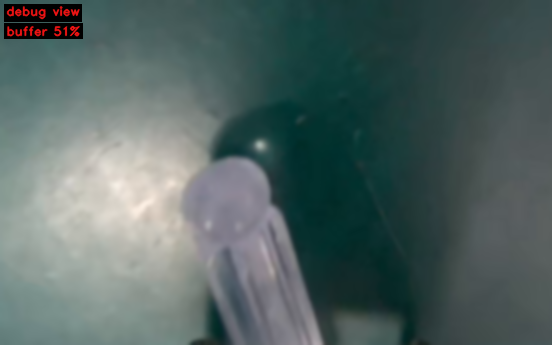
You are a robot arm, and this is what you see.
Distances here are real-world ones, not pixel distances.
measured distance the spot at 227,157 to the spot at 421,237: 43 mm.
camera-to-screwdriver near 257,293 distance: 91 mm.
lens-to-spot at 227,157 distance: 85 mm.
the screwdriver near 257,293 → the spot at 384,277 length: 28 mm.
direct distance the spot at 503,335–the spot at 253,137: 72 mm.
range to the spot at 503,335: 99 mm.
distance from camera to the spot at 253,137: 83 mm.
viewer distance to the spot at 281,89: 78 mm.
